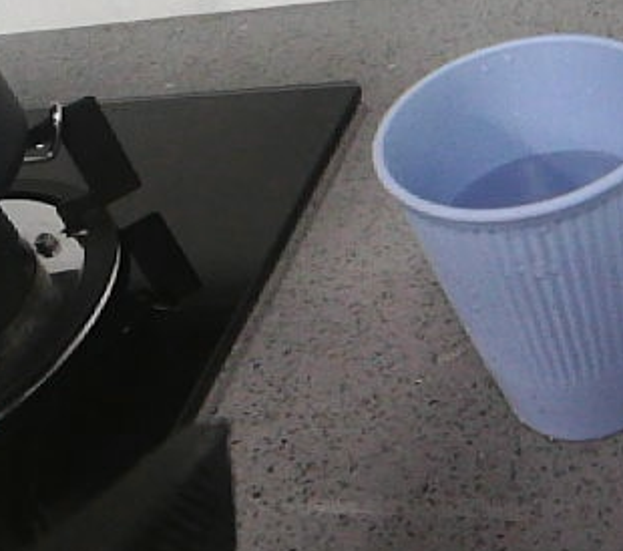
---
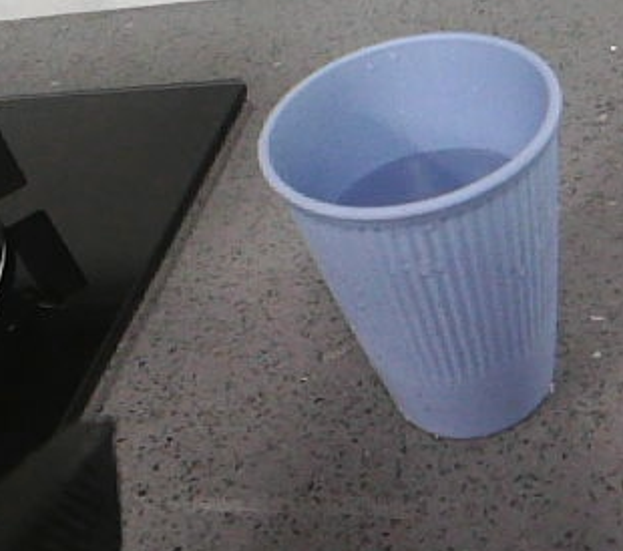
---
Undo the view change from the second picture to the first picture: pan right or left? right
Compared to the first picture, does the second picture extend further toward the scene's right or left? right
